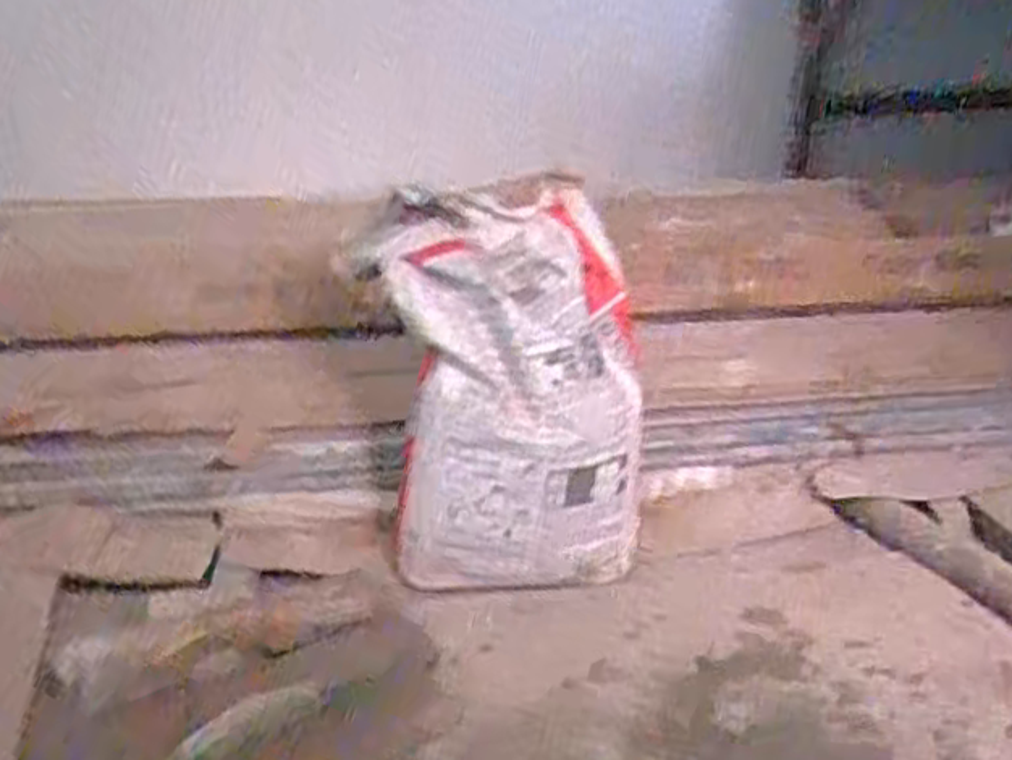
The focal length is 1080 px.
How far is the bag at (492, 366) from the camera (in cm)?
102.3
